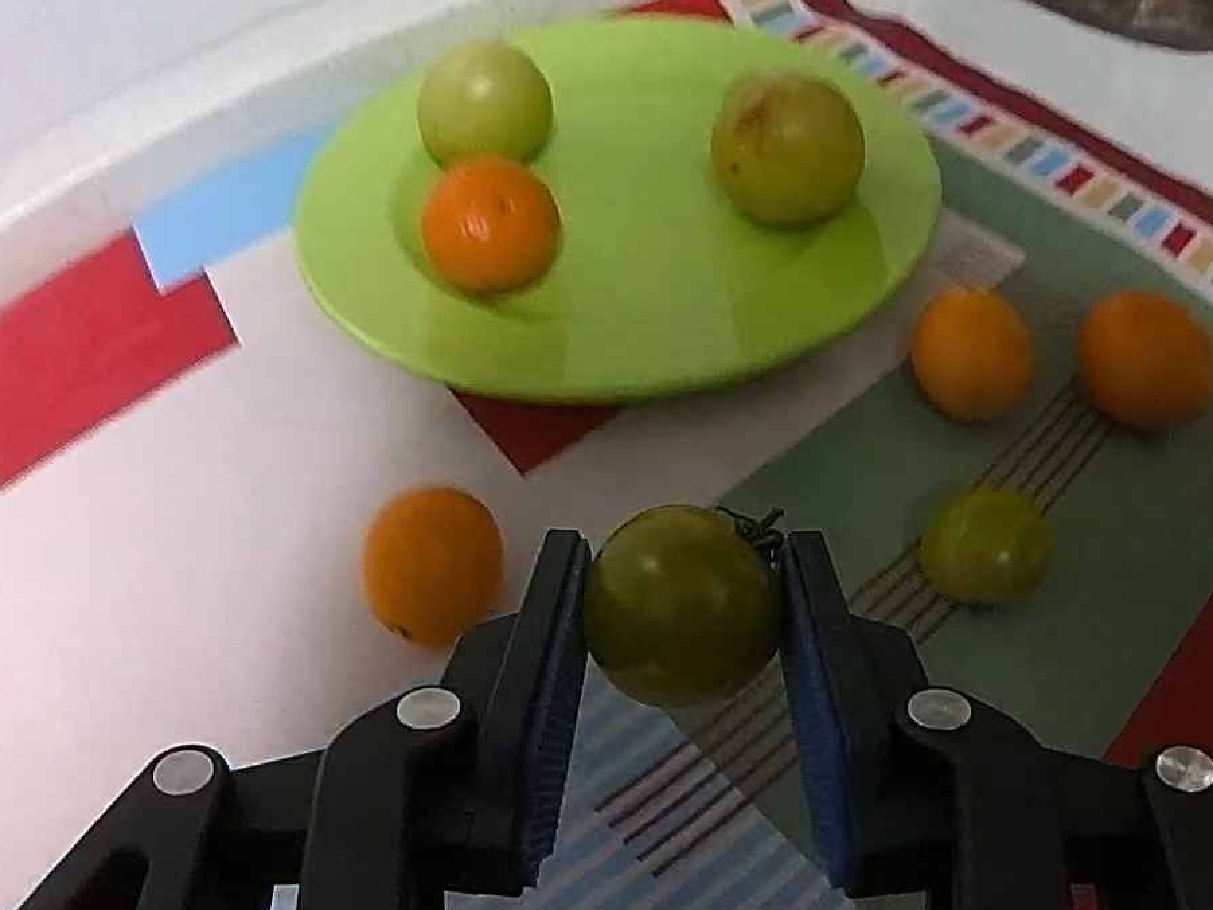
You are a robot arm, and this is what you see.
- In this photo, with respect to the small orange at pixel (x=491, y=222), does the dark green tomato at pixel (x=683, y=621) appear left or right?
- Right
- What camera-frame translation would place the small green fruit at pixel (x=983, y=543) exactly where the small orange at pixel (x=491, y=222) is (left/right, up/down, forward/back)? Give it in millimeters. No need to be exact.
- 118 millimeters left, 77 millimeters up and 62 millimeters forward
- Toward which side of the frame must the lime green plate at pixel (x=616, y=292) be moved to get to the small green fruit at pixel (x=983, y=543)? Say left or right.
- Right
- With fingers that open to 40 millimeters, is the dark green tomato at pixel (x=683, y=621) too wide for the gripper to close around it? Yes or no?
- No
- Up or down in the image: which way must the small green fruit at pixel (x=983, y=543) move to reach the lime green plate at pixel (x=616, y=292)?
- Up
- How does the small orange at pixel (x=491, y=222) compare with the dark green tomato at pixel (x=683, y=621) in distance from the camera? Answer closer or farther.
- Farther
